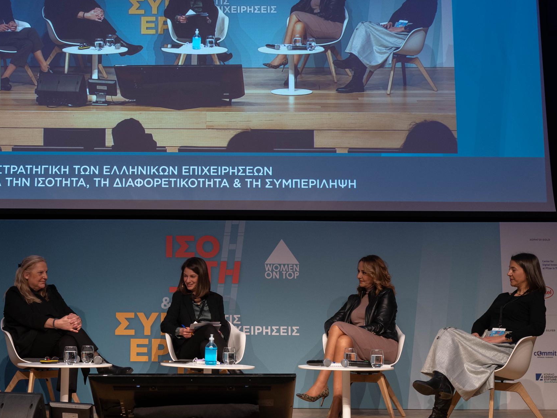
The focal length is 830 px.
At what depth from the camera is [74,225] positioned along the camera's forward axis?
20.9 feet

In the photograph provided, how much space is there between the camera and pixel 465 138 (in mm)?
6198

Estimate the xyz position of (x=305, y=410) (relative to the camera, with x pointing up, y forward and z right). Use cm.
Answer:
(-146, 618, 18)

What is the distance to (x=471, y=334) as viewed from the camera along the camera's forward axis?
518cm

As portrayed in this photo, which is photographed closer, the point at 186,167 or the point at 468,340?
the point at 468,340

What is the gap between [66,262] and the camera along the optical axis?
6349mm

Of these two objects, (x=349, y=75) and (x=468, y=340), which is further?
(x=349, y=75)

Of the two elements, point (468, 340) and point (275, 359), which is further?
point (275, 359)

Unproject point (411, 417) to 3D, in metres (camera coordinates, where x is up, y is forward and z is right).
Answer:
(-1.42, 5.90, 0.89)

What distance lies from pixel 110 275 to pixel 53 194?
82 cm

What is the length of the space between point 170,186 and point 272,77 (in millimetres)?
1117

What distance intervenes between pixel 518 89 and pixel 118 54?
2953 mm

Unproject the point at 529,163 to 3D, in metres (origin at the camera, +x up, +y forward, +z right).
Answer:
(0.33, 6.25, 1.80)

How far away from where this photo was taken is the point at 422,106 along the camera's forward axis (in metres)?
6.22

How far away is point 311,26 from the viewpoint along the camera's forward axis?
20.5 ft

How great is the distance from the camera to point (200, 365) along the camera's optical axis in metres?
5.22

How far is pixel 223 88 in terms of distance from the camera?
20.2 ft

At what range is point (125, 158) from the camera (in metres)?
6.00

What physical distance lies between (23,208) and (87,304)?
0.93 metres

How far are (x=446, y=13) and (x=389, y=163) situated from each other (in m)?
1.22

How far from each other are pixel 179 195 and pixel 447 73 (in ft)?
7.11
